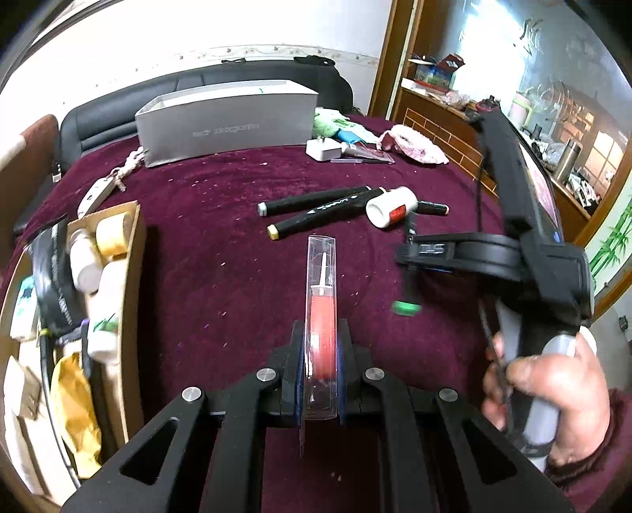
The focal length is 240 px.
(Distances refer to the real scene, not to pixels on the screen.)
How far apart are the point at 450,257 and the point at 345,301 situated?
10.2 centimetres

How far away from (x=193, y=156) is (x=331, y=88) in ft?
4.10

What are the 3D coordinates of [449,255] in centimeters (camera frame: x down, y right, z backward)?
(-0.6, 7.1, -11.7)

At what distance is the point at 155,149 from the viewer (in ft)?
0.91

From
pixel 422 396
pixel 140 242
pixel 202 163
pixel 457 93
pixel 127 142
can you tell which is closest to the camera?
pixel 422 396

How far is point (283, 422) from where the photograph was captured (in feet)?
0.20

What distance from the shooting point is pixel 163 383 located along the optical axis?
5.18 inches

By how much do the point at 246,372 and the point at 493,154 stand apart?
206 millimetres

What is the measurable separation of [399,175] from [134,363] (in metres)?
0.42

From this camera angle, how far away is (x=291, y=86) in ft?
1.30

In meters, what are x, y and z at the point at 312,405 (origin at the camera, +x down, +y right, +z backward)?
(0.056, -0.002, -0.086)

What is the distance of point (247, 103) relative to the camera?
0.29 m

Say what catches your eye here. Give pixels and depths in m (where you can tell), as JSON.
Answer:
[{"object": "cardboard box", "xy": [122, 299], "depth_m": 0.128}, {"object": "red syringe-like tube", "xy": [322, 315], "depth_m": 0.108}, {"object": "bottle", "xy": [391, 207], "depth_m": 0.248}, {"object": "power strip", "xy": [97, 193]}, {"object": "grey carton", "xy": [226, 124], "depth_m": 0.300}]

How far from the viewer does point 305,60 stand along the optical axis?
1.06 m

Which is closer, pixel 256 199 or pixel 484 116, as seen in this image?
pixel 484 116

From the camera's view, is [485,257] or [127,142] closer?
[485,257]

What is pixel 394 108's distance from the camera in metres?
1.17

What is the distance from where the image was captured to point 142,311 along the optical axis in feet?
0.53
